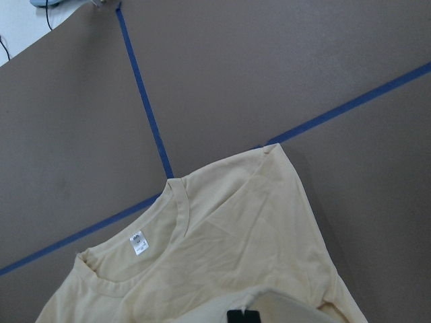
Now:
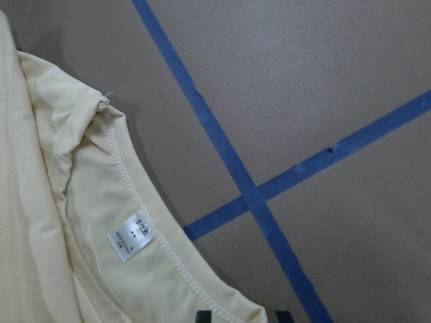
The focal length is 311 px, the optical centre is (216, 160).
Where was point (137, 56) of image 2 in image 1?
[136, 115]
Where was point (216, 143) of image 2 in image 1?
[163, 163]
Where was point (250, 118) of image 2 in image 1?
[179, 153]
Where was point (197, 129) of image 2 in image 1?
[157, 155]
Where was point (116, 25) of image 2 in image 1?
[129, 97]
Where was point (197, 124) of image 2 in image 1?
[157, 153]
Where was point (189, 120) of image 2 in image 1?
[154, 150]
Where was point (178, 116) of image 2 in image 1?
[149, 148]
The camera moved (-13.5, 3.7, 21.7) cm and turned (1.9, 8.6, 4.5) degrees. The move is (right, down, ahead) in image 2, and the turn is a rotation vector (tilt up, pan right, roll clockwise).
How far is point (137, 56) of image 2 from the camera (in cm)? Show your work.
Same point in image 1: (136, 115)
Lens distortion: small
Without the rotation = (136, 115) rotated by (-1.9, -8.6, -4.5) degrees = (81, 132)
Shift in y = 132 − 56 = 76 px
Pixels from centre = 132 − 160 = -28 px
Depth = (focal length × move down − pixels from centre × move ahead) ÷ shift = (311 × 3.7 − (-28) × 21.7) ÷ 76 = (1150.7 − (-607.6)) ÷ 76 = 1758.3 ÷ 76 = 23.1 cm
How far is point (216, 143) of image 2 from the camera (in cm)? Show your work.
Same point in image 1: (163, 163)
Lens distortion: small
Without the rotation = (163, 163) rotated by (-1.9, -8.6, -4.5) degrees = (114, 180)
Shift in x = 114 − 216 = -102 px
Pixels from centre = 114 − 216 = -102 px
Depth = (focal length × move right − pixels from centre × move ahead) ÷ shift = (311 × (-13.5) − (-102) × 21.7) ÷ (-102) = (-4198.5 − (-2213.4)) ÷ (-102) = -1985.1 ÷ (-102) = 19.5 cm
